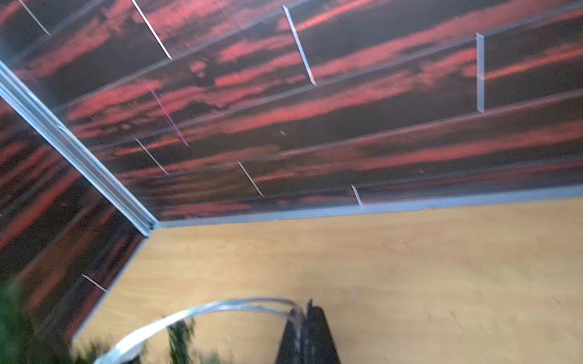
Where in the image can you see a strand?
(183, 316)

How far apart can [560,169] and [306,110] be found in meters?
0.41

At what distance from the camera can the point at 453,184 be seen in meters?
0.49

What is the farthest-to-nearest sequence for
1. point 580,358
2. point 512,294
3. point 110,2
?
point 110,2
point 512,294
point 580,358

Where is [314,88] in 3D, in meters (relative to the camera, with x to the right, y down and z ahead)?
(0.038, -0.142, 0.436)

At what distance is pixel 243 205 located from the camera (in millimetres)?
711

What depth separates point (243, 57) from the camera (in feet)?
1.42

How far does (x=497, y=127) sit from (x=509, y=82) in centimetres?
6.8

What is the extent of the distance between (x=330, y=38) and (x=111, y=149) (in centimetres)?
62.3

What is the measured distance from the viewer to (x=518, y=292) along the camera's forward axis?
0.36 meters

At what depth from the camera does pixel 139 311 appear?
63.5cm

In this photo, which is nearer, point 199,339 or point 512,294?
point 512,294

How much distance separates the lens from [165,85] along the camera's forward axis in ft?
1.68

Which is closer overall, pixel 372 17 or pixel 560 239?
pixel 372 17

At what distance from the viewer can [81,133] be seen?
0.71 meters

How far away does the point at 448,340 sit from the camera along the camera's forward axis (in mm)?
357

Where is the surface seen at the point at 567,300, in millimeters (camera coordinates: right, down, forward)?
(339, 135, 331)

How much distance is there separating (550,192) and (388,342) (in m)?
0.34
